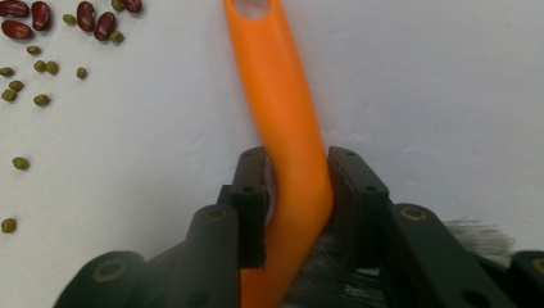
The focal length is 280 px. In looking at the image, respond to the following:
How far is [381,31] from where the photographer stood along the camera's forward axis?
0.12m

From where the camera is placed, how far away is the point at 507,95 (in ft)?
0.37

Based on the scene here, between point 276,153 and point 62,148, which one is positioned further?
point 62,148

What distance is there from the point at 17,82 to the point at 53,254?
78 millimetres

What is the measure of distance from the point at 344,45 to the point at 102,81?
4.27 inches

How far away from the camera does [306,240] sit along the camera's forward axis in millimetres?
82

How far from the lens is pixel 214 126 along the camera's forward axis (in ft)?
0.38

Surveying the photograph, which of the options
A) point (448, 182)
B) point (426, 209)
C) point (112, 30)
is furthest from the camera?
point (112, 30)

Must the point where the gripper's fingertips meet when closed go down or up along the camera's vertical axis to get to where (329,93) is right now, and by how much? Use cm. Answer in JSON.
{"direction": "up", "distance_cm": 3.2}

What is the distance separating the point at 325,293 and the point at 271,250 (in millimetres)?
20

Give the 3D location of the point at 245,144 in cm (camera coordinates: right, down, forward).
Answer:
(-1.0, -0.4, 11.4)

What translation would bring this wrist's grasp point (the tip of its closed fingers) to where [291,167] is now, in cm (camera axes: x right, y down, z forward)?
(-0.3, -0.2, -2.8)

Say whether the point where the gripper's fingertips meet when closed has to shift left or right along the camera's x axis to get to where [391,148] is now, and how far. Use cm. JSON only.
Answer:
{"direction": "right", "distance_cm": 3.9}

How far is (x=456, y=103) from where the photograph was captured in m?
0.11

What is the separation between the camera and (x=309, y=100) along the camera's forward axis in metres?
0.09

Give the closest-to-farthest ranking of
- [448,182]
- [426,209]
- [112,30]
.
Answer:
1. [426,209]
2. [448,182]
3. [112,30]

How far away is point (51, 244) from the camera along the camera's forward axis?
0.11 metres

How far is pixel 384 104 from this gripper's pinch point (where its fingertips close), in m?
0.05

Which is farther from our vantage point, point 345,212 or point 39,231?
point 39,231

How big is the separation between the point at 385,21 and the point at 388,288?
0.11m

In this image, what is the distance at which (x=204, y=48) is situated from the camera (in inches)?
4.89

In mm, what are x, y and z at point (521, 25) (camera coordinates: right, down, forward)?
(107, -55, 119)

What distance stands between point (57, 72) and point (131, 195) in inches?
2.72

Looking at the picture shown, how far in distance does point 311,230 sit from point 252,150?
0.103 ft

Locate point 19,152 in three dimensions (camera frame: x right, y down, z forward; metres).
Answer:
(-0.108, -0.001, 0.118)

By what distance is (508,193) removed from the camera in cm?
10.4

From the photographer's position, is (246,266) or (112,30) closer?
(246,266)
